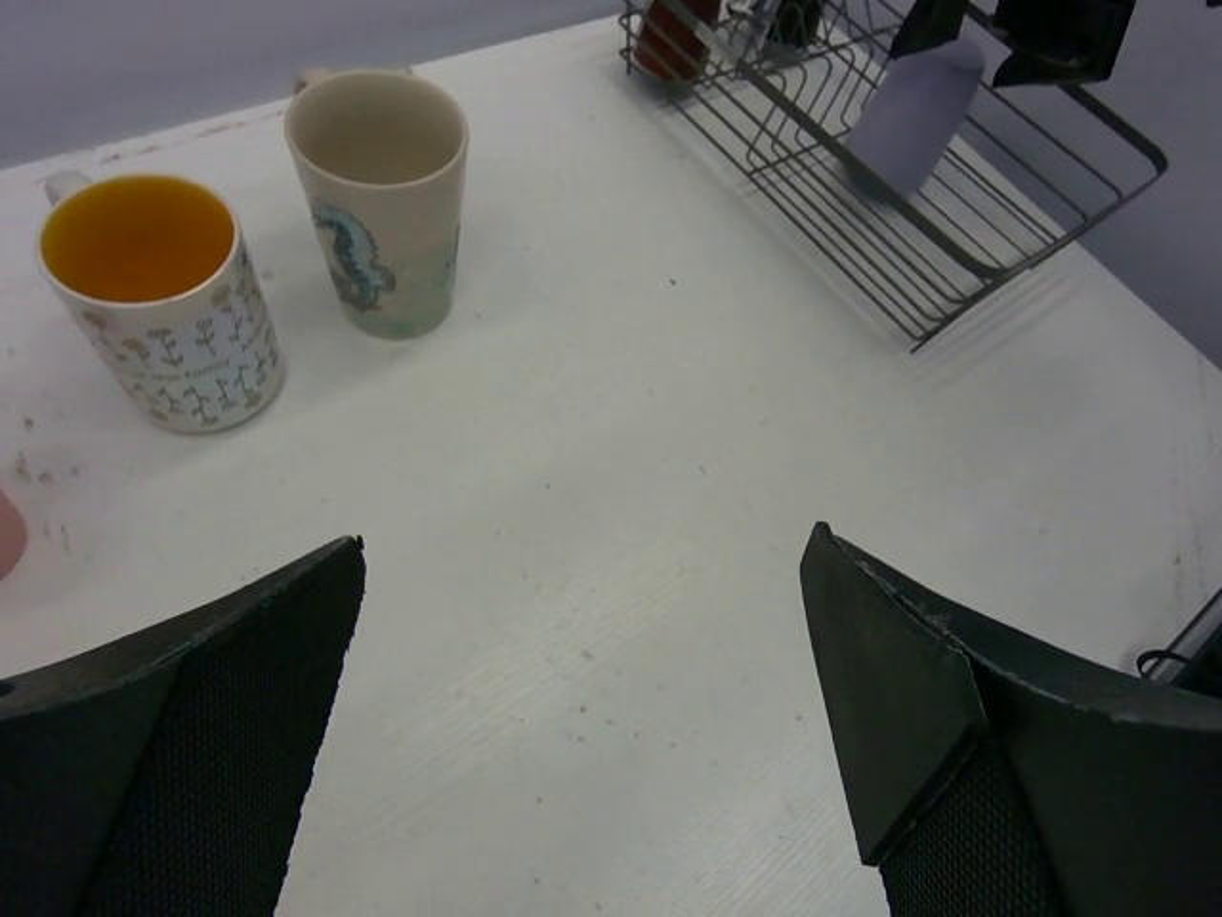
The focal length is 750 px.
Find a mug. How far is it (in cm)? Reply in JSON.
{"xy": [142, 253], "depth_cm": 38.9}
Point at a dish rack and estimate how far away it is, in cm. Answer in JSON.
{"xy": [1041, 163], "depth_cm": 71.6}
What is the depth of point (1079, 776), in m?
0.061
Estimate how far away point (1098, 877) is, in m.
0.060
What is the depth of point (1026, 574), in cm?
49.5
